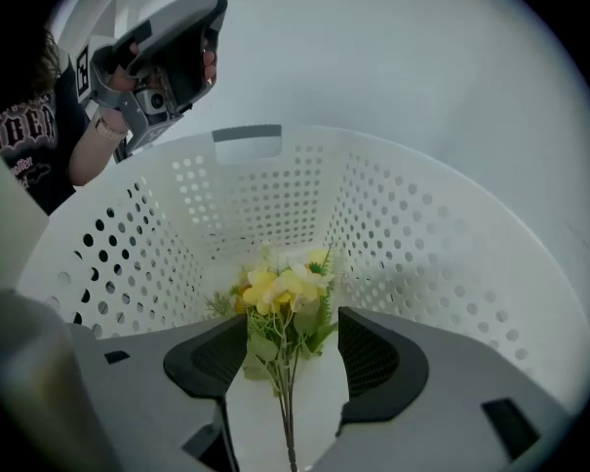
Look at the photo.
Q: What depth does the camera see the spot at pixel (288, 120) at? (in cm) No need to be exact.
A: 32 centimeters
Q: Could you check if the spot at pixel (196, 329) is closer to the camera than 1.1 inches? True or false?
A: False
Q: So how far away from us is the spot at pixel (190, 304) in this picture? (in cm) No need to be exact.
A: 17 centimeters
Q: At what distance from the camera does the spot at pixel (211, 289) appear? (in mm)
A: 231 millimeters
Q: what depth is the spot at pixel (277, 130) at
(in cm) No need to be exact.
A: 17 centimeters
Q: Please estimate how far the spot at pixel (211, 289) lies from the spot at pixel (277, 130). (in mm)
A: 271 millimeters
